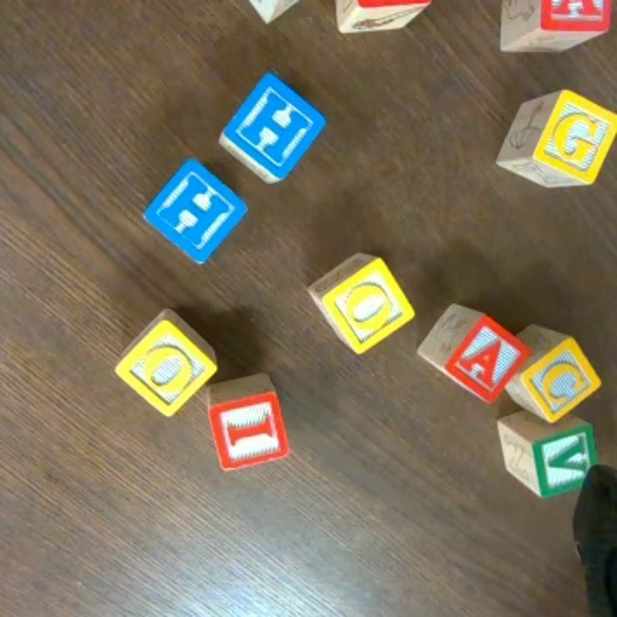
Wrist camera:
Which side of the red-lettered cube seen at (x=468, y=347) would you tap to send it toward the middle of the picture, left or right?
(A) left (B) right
B

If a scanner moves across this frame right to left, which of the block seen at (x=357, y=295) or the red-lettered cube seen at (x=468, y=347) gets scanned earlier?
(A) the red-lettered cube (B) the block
A

